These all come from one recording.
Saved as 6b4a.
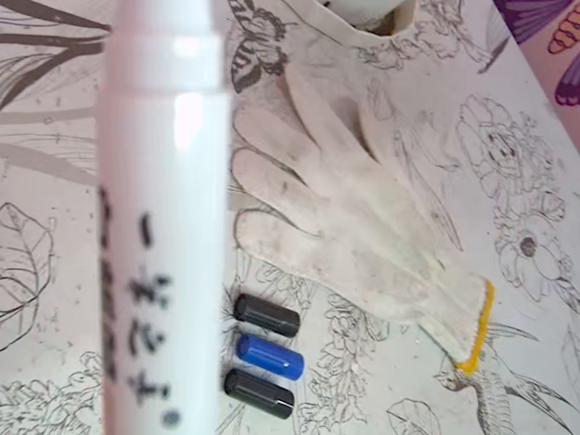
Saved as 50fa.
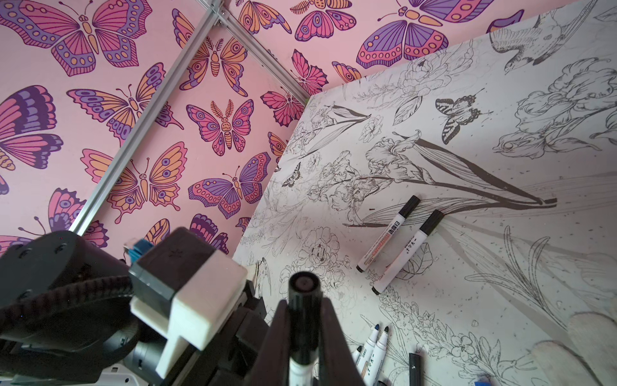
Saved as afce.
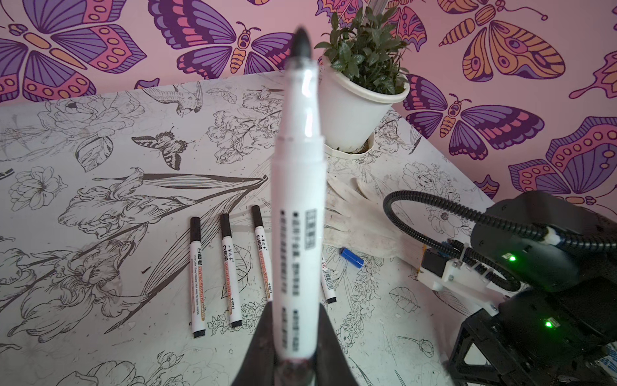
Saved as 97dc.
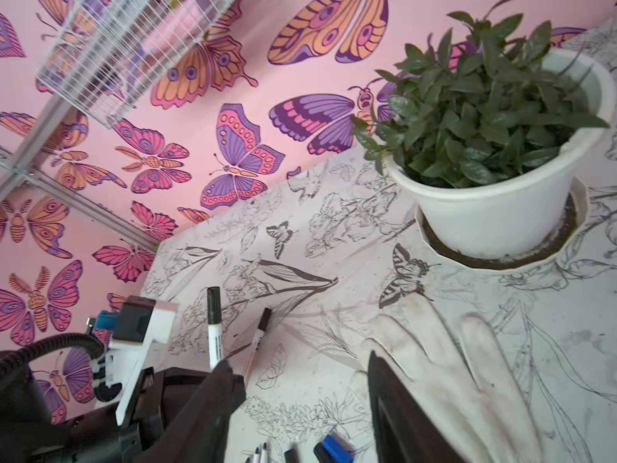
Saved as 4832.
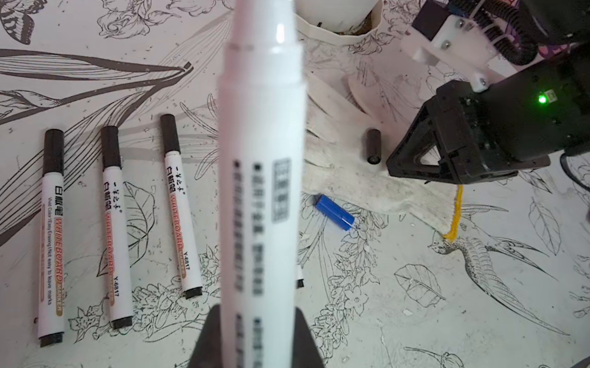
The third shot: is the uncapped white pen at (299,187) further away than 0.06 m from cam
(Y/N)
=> N
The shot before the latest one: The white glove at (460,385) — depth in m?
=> about 0.262 m
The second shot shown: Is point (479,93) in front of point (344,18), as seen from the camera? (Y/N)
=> Y
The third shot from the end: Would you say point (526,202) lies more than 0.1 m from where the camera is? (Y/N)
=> Y
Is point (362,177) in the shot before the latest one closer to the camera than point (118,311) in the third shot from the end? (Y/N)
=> N
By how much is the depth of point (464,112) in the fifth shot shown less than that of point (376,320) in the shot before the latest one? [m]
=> 0.083 m
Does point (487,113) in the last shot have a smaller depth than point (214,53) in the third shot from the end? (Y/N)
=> Y
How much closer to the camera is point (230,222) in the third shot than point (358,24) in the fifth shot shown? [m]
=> 0.104 m
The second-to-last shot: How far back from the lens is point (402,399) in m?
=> about 0.075 m
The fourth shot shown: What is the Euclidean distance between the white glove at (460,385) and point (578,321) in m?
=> about 0.117 m
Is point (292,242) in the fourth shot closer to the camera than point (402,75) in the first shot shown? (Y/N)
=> N
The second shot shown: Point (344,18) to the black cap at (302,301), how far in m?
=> about 0.584 m
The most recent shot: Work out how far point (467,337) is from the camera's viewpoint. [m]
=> about 0.338 m
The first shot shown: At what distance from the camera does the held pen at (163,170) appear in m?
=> about 0.044 m
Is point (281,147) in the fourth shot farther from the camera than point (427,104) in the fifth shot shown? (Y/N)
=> Y
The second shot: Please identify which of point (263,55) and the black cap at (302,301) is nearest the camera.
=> the black cap at (302,301)
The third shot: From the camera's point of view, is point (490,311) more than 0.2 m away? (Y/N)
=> Y
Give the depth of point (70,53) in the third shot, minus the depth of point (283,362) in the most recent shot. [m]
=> 0.253 m
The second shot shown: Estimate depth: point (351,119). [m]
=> about 0.543 m
